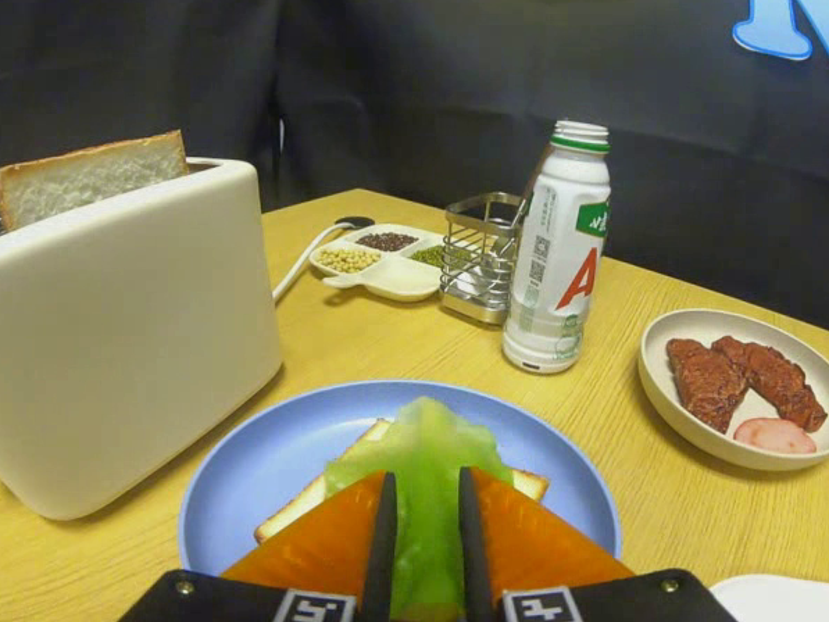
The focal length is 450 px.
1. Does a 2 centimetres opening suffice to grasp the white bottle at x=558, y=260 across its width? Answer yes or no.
No
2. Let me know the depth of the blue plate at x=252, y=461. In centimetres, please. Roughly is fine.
22 centimetres
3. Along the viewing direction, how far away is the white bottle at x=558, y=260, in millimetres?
294 millimetres
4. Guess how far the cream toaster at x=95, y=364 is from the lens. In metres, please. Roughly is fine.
0.17 metres
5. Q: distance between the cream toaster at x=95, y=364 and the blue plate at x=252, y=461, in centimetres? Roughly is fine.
10 centimetres
